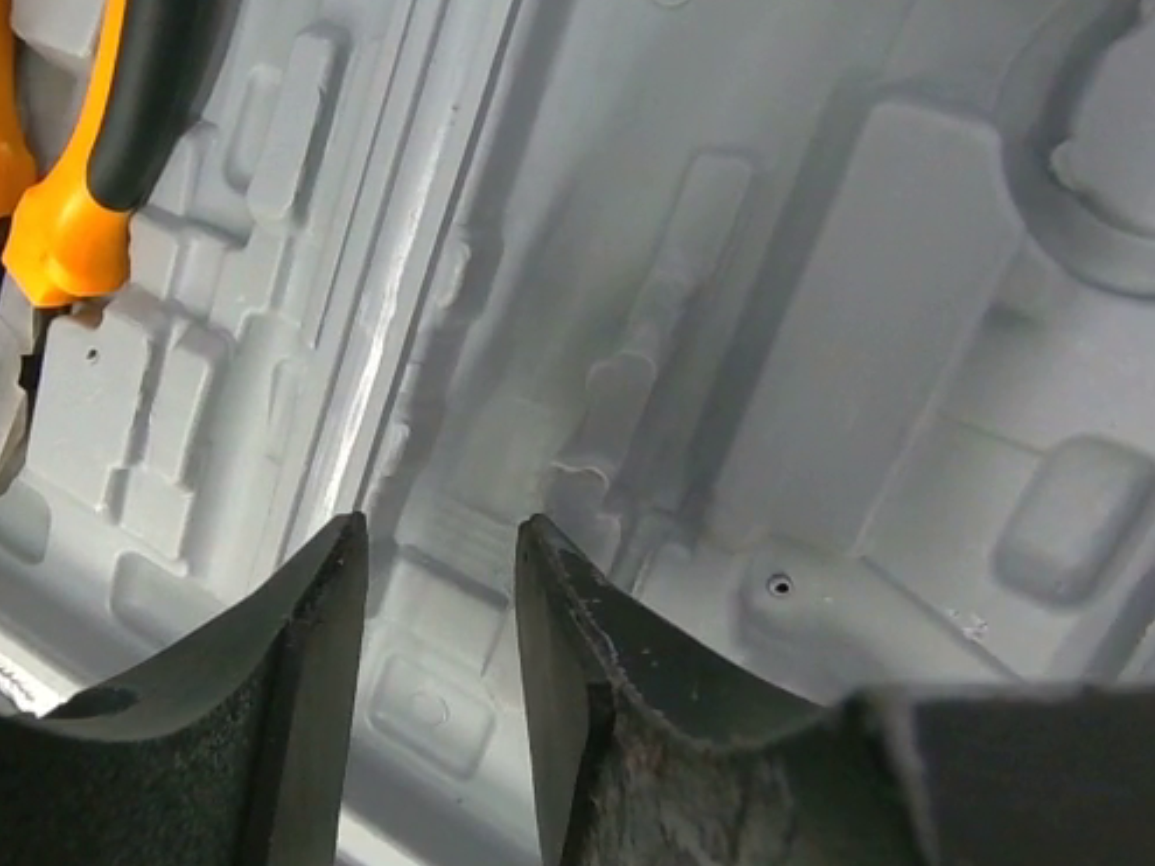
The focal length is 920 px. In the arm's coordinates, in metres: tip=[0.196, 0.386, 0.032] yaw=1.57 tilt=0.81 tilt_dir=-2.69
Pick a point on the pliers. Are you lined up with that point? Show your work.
Pliers: at (50, 232)
Spot straight below the gripper: (492, 507)
Error right in the picture ≈ -0.085 m
Error up in the picture ≈ 0.051 m
Picture right, in the arm's axes = (cos(yaw), sin(yaw)) = (cos(1.57), sin(1.57)) = (0.001, 1.000)
Picture up, in the arm's axes = (-sin(yaw), cos(yaw)) = (-1.000, 0.001)
Move = error right * picture right + error up * picture up = -0.085 * (0.001, 1.000) + 0.051 * (-1.000, 0.001) = (-0.051, -0.085) m
New position = tip + move = (0.196, 0.386) + (-0.051, -0.085) = (0.145, 0.301) m
Distance to move = sqrt((-0.051)^2 + (-0.085)^2) = 0.099 m
Lined up (within 0.02 m)? 0.099 >= 0.02, so no
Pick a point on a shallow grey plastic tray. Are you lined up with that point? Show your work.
Shallow grey plastic tray: at (703, 208)
Spot straight below the gripper: (492, 507)
Error right in the picture ≈ 0.035 m
Error up in the picture ≈ 0.052 m
Picture right, in the arm's axes = (cos(yaw), sin(yaw)) = (cos(1.57), sin(1.57)) = (0.001, 1.000)
Picture up, in the arm's axes = (-sin(yaw), cos(yaw)) = (-1.000, 0.001)
Move = error right * picture right + error up * picture up = 0.035 * (0.001, 1.000) + 0.052 * (-1.000, 0.001) = (-0.052, 0.035) m
New position = tip + move = (0.196, 0.386) + (-0.052, 0.035) = (0.144, 0.421) m
Distance to move = sqrt((-0.052)^2 + 0.035^2) = 0.063 m
Lined up (within 0.02 m)? 0.063 >= 0.02, so no
